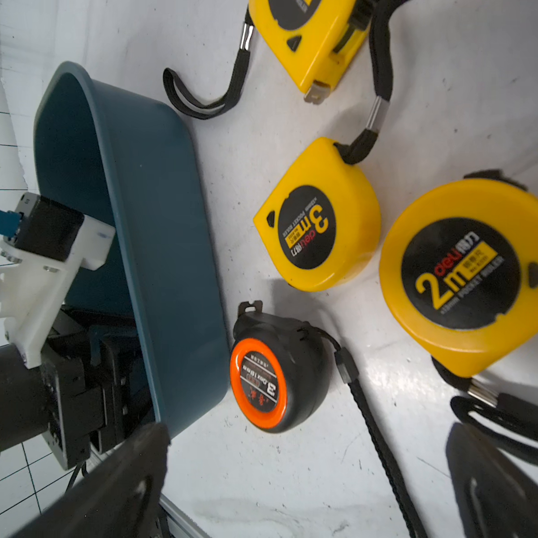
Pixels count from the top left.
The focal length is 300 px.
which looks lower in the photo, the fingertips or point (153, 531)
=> Point (153, 531) is lower in the photo.
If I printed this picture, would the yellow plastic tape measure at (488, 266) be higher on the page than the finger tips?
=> Yes.
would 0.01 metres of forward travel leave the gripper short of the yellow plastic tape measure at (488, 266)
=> Yes.
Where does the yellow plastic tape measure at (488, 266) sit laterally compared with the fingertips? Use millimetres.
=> 55 millimetres to the right, approximately.
